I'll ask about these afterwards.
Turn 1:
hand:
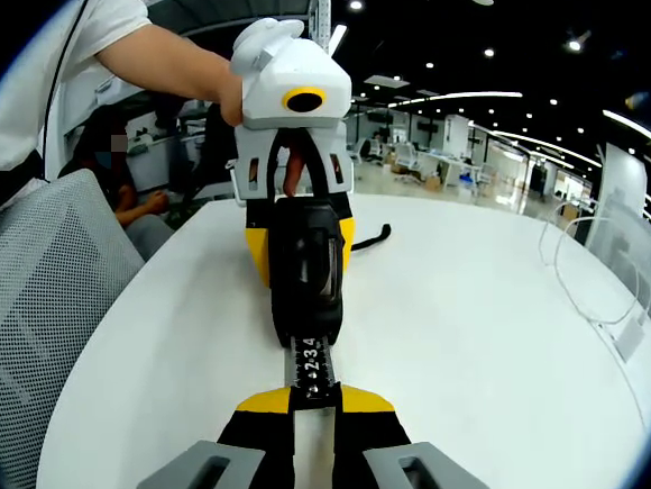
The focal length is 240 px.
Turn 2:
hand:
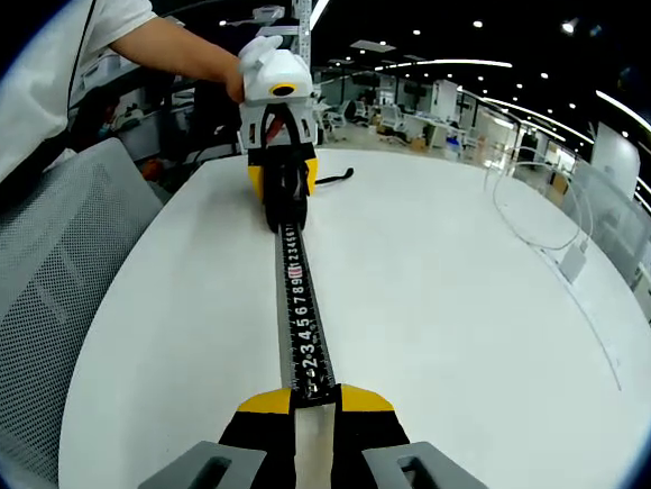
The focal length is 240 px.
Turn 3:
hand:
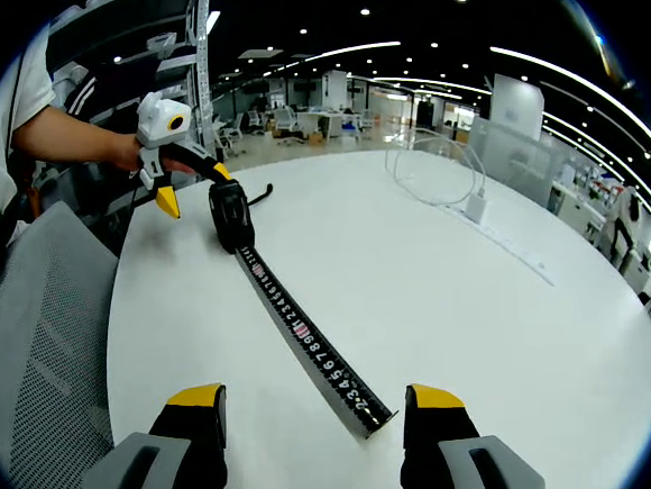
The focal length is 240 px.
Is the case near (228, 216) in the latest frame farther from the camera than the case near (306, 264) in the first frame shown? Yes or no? Yes.
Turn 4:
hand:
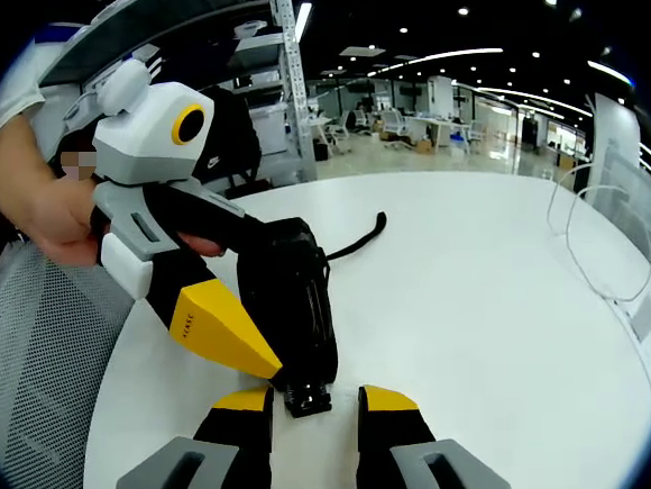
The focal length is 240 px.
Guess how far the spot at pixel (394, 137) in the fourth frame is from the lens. About 4.207 m.
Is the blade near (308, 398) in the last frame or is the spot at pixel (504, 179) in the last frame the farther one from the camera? The spot at pixel (504, 179) in the last frame.
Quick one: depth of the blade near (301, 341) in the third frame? About 0.181 m.
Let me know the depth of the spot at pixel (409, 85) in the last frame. About 4.676 m.
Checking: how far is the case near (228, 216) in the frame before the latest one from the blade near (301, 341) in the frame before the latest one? About 0.177 m.
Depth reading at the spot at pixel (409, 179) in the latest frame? About 0.441 m.
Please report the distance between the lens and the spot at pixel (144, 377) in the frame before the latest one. About 0.138 m.
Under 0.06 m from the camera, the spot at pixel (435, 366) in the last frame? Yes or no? No.
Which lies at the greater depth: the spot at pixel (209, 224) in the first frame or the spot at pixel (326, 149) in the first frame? The spot at pixel (209, 224) in the first frame.
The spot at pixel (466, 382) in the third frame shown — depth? About 0.151 m.
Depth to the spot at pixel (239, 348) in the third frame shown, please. About 0.180 m.
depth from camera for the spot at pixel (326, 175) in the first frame About 0.191 m.
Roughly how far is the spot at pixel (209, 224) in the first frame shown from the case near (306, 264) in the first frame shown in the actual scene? About 0.284 m.
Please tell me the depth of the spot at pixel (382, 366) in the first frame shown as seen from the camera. About 0.135 m.
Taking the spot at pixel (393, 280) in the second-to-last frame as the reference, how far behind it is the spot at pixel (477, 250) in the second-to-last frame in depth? About 0.060 m.
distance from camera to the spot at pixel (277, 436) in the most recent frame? About 0.102 m.
